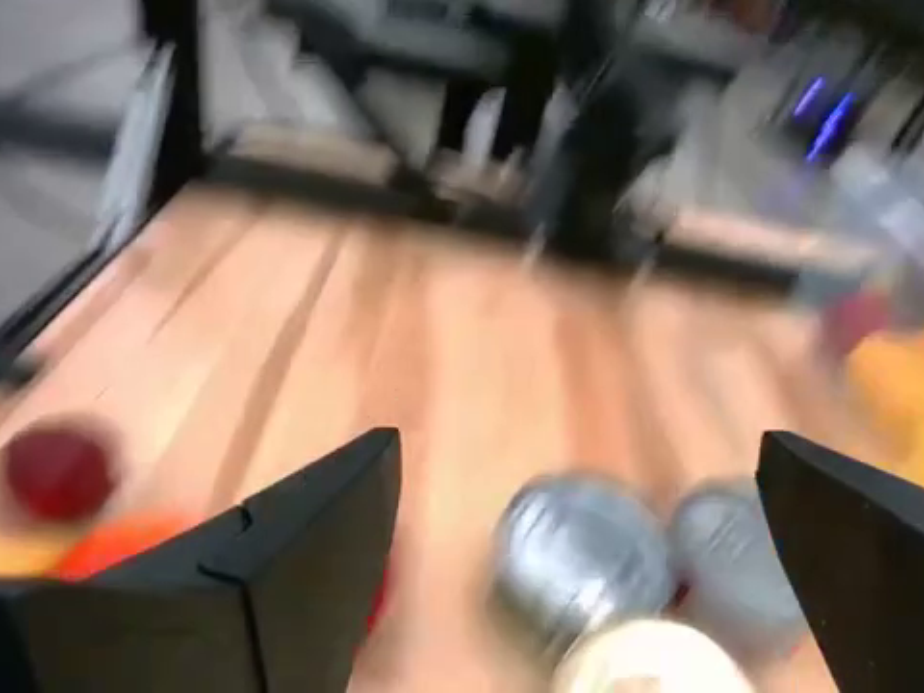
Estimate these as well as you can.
From the wrist camera, does the red fruit show up left or right of the gripper?
Left
how far ahead of the gripper tips is the tins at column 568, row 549 along its axis
~148 millimeters
What forward advance puts the fingertips level with the red fruit?
~127 millimeters
